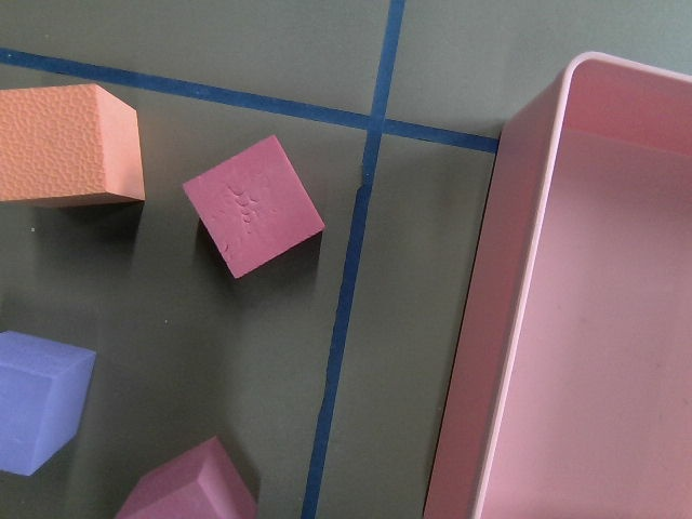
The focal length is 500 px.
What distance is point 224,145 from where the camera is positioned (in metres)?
0.339

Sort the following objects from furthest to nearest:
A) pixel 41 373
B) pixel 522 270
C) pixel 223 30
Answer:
1. pixel 223 30
2. pixel 41 373
3. pixel 522 270

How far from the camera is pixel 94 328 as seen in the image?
340 millimetres

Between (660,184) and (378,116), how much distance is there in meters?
0.210

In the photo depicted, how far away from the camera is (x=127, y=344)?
1.122 feet

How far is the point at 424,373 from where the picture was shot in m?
0.359

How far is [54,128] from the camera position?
273mm

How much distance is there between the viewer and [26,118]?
272mm

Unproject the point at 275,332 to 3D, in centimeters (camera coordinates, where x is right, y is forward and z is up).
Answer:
(-5.0, 34.9, -5.2)

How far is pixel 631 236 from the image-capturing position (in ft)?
1.187

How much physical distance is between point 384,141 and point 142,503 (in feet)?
0.906

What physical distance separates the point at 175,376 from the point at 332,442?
0.392 feet

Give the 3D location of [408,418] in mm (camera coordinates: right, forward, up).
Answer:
(44, 359, -116)

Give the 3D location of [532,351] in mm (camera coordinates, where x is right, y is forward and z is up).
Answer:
(134, 361, -68)

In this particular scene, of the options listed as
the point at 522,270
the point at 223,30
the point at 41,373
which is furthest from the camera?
the point at 223,30

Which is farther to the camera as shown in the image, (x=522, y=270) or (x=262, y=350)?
(x=262, y=350)

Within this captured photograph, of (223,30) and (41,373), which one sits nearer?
(41,373)

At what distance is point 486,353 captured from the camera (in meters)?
0.294

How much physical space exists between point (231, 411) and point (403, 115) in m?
0.239

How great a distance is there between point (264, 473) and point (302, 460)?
2.8cm

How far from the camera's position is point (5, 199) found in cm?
27.3

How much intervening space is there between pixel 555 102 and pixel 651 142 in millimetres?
140

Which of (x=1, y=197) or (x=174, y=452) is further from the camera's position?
(x=174, y=452)
